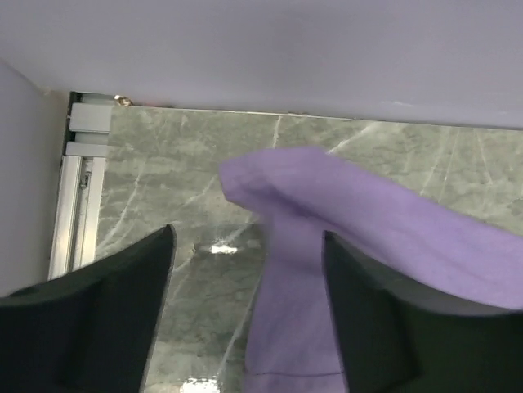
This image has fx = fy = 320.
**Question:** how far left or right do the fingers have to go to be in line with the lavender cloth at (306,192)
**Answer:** For the lavender cloth at (306,192): 34 mm right.

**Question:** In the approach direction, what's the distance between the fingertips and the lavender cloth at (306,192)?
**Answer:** It's 53 mm.

